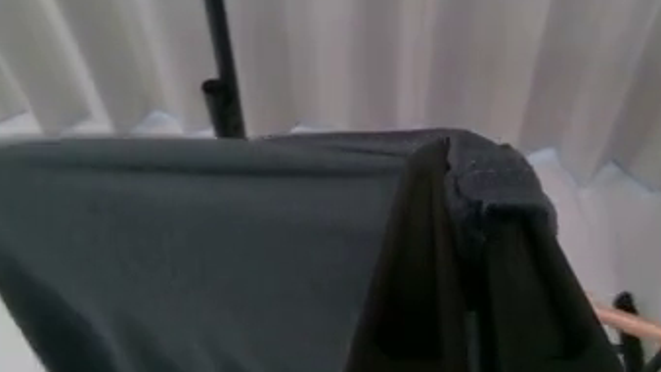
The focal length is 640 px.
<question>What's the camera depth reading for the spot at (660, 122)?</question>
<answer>139 cm.</answer>
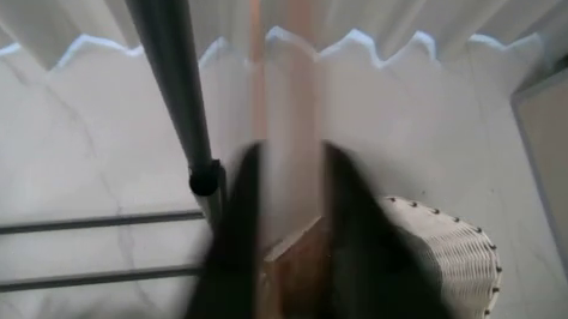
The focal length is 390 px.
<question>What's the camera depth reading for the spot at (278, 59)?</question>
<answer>118 cm.</answer>
